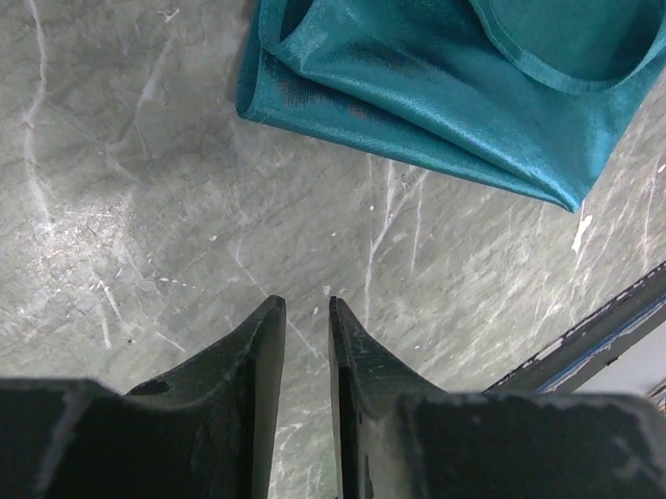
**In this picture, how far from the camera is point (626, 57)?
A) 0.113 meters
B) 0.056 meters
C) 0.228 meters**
C

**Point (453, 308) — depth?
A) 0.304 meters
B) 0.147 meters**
A

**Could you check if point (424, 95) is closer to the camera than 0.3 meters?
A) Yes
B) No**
A

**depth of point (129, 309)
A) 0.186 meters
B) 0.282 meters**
A

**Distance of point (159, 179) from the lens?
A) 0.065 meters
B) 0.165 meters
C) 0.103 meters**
B

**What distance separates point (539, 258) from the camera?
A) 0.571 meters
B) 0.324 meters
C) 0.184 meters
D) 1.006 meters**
B

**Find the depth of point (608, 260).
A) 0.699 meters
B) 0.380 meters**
B

